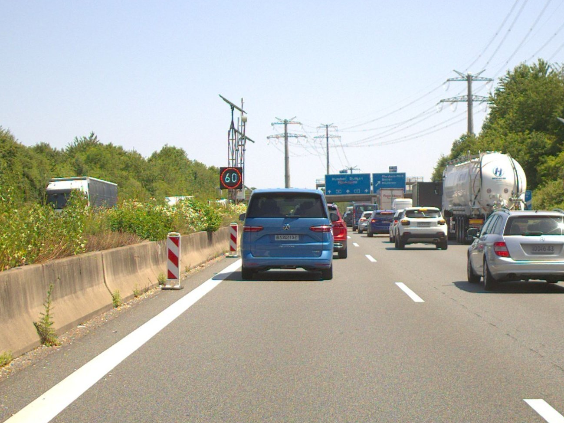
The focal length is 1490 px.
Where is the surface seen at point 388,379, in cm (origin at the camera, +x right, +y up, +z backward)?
(93, -146, -1293)

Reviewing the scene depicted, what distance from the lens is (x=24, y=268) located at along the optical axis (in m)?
16.1

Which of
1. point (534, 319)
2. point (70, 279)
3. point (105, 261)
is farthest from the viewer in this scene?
point (105, 261)

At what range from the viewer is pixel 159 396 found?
1171cm

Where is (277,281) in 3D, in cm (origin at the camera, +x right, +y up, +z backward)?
(-9, -136, -2882)

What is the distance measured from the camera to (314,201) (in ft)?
98.1

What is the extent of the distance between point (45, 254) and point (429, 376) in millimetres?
5599

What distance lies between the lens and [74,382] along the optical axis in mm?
12671

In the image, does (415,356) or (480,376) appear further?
(415,356)

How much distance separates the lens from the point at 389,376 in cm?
1318

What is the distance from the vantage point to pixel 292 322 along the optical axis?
62.2ft

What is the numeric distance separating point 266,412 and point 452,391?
1890 mm

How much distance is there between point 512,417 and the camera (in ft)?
35.1

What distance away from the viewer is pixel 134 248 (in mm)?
24409

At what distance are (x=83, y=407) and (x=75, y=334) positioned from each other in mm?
6211

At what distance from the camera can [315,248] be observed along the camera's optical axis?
97.6 ft

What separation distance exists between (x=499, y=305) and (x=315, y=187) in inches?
337

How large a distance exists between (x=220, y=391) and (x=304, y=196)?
18.0m

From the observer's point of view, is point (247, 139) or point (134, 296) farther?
point (247, 139)

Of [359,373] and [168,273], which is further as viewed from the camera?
[168,273]

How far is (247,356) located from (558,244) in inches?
454

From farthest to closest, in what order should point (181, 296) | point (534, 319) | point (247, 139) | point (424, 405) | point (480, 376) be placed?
point (247, 139) > point (181, 296) > point (534, 319) > point (480, 376) > point (424, 405)

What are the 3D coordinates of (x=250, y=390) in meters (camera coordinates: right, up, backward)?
(-0.26, -1.45, -12.10)
